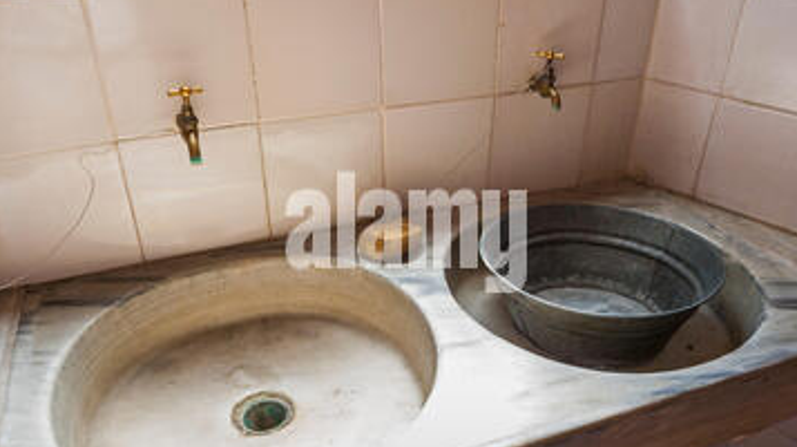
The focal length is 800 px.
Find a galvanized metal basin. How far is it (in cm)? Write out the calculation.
Location: (601, 280)
Edges: (492, 273), (719, 289)
Apparent size = √((719 − 492)² + (289 − 273)²) = 228 px
Real size ≈ 30.2 cm
Distance from the camera = focal length × real size ÷ apparent size = 800 × 30.2 ÷ 228 = 106.0 cm
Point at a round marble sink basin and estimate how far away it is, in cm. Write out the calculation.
Location: (239, 374)
Edges: (52, 410), (431, 338)
Apparent size = √((431 − 52)² + (410 − 338)²) = 386 px
Real size ≈ 45.8 cm
Distance from the camera = focal length × real size ÷ apparent size = 800 × 45.8 ÷ 386 = 94.9 cm
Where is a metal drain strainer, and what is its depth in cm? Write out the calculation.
Location: (262, 414)
Edges: (233, 419), (293, 407)
Apparent size = √((293 − 233)² + (419 − 407)²) = 61 px
Real size ≈ 7.0 cm
Distance from the camera = focal length × real size ÷ apparent size = 800 × 7.0 ÷ 61 = 91.8 cm
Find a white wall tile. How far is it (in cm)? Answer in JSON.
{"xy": [50, 213], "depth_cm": 92.2}
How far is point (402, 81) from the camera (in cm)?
104.0
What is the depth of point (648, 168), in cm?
123.8
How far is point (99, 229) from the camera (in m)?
0.955
